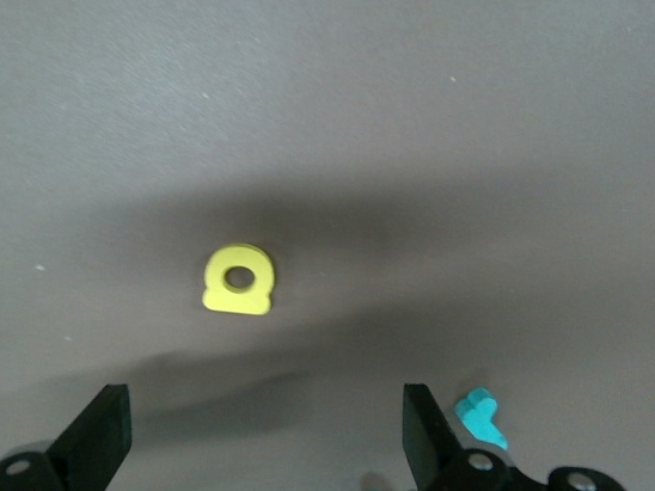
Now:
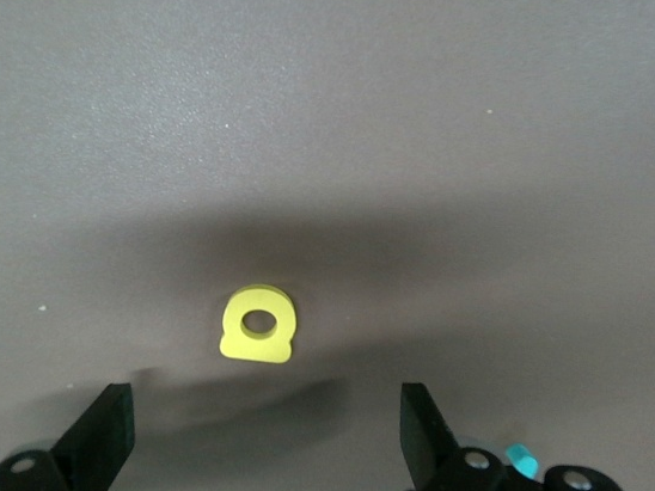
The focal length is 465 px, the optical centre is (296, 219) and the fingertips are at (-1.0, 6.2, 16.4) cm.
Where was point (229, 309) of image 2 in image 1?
[211, 265]
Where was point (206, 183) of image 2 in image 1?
[187, 150]
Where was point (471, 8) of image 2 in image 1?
out of view
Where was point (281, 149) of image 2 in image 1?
[256, 117]
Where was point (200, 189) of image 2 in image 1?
[182, 155]
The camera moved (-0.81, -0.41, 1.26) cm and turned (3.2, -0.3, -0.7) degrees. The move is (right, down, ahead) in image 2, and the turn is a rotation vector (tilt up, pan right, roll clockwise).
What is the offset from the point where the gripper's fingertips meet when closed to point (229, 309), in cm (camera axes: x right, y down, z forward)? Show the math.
In image 1: (211, 265)
Lens distortion: small
Without the rotation = (211, 265) rotated by (-3.2, 0.3, 0.7) degrees = (212, 290)
Parallax in y = 290 - 309 = -19 px
Pixels from centre = 290 - 219 = 71 px
Depth = (focal length × move down - pixels from centre × move ahead) / parallax = (465 × (-0.41) - 71 × 1.26) / (-19) = (-190.65 - 89.46) / (-19) = -280.11 / (-19) = 14.7 cm
Right of the camera = (x - centre x) × depth / focal length = (229 - 296) × 14.7 / 465 = -2.1 cm
Down from the camera = (y - centre y) × depth / focal length = (309 - 219) × 14.7 / 465 = 2.8 cm
From the fingertips = (right, down, depth) - fingertips = (-2.1, 2.8, 14.7) - (-1.0, 6.2, 16.4) = (-1.1, -3.4, -1.7) cm
Between the fingers? no
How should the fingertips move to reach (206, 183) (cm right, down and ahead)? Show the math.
In image 1: (187, 150)
Lens distortion: small
Without the rotation = (187, 150) rotated by (-3.2, 0.3, 0.7) degrees = (191, 175)
Parallax in x = 191 - 206 = -15 px
Pixels from centre = 191 - 296 = -105 px
Depth = (focal length × move right - pixels from centre × move ahead) / parallax = (465 × (-0.81) - (-105) × 1.26) / (-15) = (-376.65 - (-132.3)) / (-15) = -244.35 / (-15) = 16.3 cm
Right of the camera = (x - centre x) × depth / focal length = (206 - 296) × 16.3 / 465 = -3.2 cm
Down from the camera = (y - centre y) × depth / focal length = (183 - 219) × 16.3 / 465 = -1.3 cm
From the fingertips = (right, down, depth) - fingertips = (-3.2, -1.3, 16.3) - (-1.0, 6.2, 16.4) = (-2.2, -7.5, -0.1) cm
Between the fingers? no
